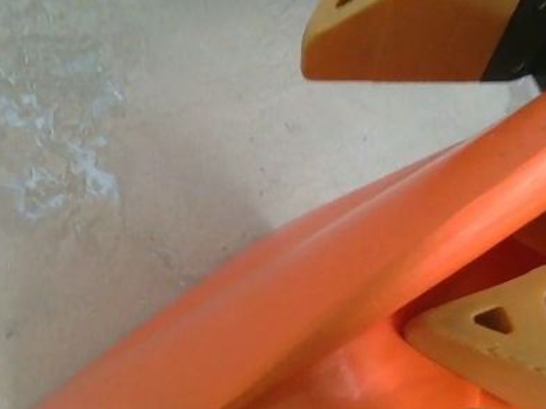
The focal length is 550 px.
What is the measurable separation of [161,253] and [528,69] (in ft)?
0.53

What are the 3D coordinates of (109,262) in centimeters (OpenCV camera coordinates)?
(-6.8, 2.4, 22.9)

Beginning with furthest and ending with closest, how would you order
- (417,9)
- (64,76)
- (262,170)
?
(262,170) → (64,76) → (417,9)

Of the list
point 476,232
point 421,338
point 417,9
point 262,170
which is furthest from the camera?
point 262,170

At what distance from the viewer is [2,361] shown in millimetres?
197

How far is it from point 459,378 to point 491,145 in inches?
2.15

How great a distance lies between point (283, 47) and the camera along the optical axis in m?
0.32

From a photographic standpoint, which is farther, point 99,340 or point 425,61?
point 99,340

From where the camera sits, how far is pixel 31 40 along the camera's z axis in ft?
0.78

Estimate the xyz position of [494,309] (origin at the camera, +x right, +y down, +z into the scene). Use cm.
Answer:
(3.9, 1.9, 9.4)

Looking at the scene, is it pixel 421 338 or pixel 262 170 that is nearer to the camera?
pixel 421 338

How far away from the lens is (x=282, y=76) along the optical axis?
0.32 meters

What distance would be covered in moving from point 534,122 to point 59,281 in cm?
18.9

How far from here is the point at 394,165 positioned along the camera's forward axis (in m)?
0.35

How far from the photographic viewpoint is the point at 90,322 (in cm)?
21.8

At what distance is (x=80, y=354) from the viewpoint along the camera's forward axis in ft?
0.70

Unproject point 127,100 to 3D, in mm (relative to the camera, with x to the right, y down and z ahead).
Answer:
(-66, -47, 255)

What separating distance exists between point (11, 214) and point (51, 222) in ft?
0.05

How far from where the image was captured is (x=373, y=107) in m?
0.36

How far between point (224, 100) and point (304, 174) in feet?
0.20

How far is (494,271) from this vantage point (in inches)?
4.63

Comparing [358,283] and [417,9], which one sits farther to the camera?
[417,9]
